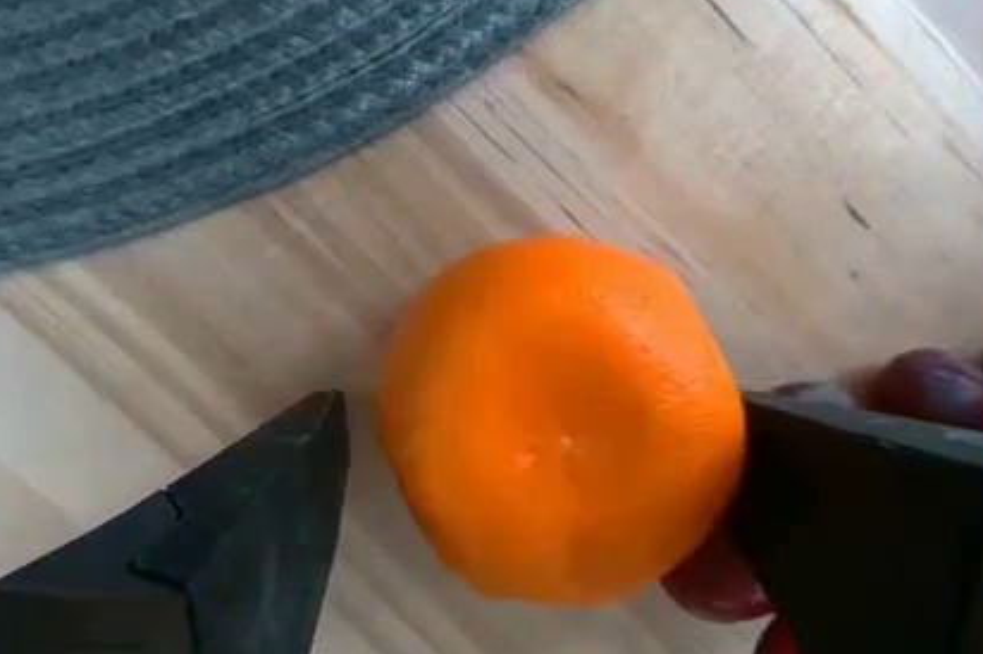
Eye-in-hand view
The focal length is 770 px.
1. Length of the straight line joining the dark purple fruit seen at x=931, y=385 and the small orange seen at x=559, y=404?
Around 5.7 cm, point to point.
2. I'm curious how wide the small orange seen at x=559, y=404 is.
About 3.8 cm across.
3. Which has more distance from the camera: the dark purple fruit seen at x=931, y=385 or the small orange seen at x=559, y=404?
The dark purple fruit, by depth.
